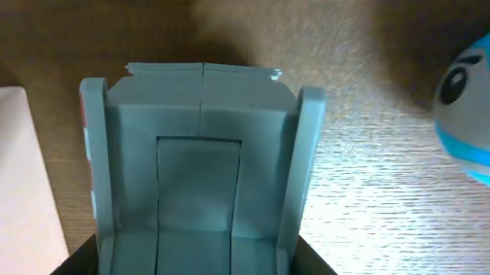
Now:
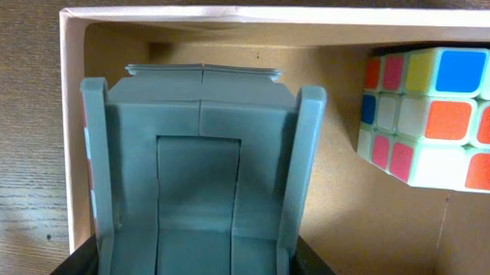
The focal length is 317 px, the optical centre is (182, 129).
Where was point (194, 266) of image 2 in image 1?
moved
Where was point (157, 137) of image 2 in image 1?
moved
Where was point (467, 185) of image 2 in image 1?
out of view
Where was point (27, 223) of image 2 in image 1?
out of view
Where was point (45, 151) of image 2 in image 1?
out of view
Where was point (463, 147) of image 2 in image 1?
out of view
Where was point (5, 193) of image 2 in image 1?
out of view
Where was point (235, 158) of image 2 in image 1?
moved
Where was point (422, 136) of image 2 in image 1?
out of view
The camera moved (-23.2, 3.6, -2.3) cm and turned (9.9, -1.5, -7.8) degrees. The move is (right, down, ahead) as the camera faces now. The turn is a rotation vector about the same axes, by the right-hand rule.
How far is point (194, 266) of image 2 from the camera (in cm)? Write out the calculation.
Same point in image 1: it moved, so can't triangulate
Depth by eye ≈ 7.2 cm
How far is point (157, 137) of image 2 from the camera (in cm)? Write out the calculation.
Same point in image 1: it moved, so can't triangulate
Depth by eye ≈ 6.7 cm
